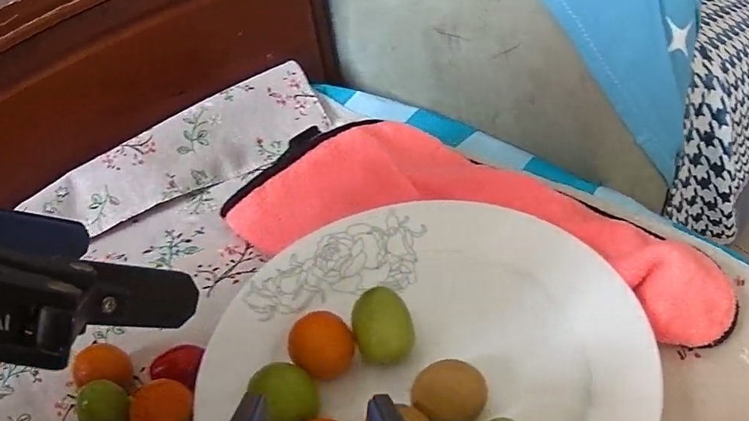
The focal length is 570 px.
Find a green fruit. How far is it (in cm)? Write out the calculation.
Location: (384, 331)
Edge pixels: (370, 289), (394, 363)
Apparent size = √((394 - 370)² + (363 - 289)²) = 78 px
Actual size ≈ 3.5 cm
Depth = focal length · actual size / apparent size = 570 · 3.5 / 78 = 25.6 cm
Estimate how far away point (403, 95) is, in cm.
46.3
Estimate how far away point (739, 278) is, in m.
0.249
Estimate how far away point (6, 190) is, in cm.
37.4
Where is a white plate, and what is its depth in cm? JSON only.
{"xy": [506, 293], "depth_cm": 26.0}
